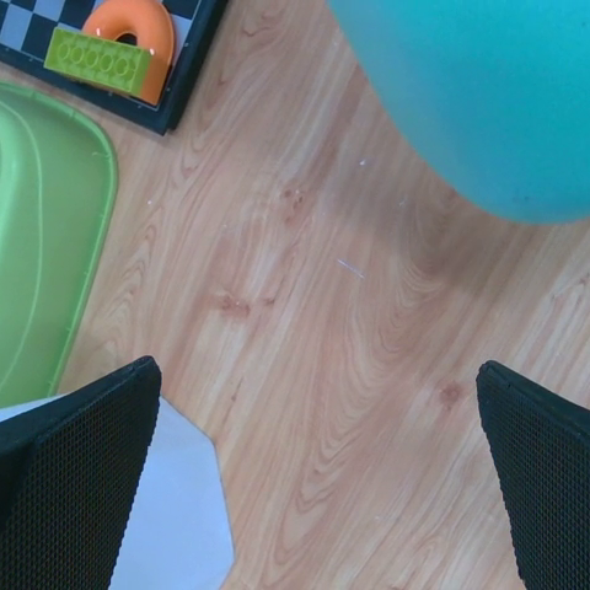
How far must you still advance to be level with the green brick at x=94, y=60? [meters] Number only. 0.311
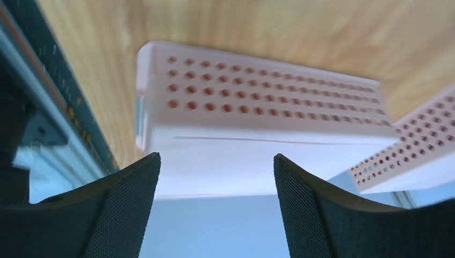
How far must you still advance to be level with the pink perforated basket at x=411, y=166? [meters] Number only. 0.116
